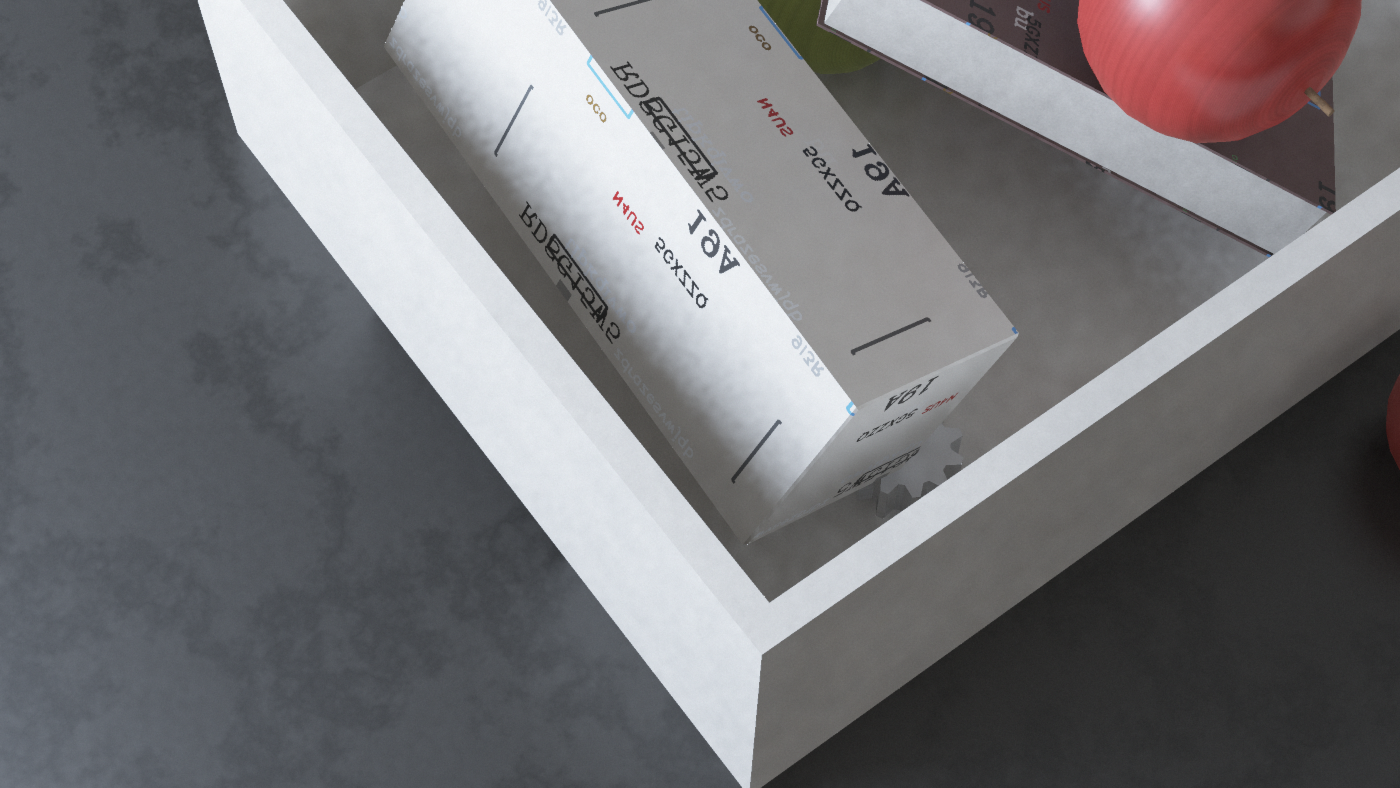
**Question:** Not the pixel distance, the real one: how far is the spot at (859, 448) from the spot at (633, 376)? Report lengths in inches.
**Answer:** 3.0 inches

**Question:** nearer the camera? the spot at (95, 182) or the spot at (859, 448)
**Answer:** the spot at (859, 448)

**Question:** Which has more distance from the camera: the spot at (379, 30) or the spot at (345, 119)?
**Answer:** the spot at (379, 30)

